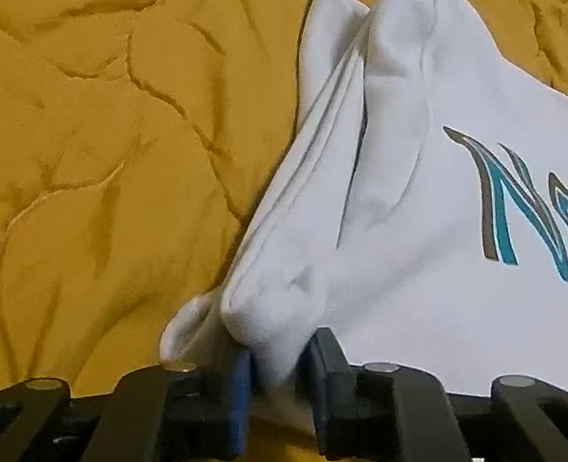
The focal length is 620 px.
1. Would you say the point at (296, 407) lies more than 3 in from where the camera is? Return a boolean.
true
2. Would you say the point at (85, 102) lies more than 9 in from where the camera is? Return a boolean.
false
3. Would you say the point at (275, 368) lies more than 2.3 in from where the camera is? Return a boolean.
true
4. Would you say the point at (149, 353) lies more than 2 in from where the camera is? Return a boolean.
true
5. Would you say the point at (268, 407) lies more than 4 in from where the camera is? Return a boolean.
true
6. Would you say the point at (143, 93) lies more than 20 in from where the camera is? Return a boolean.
false
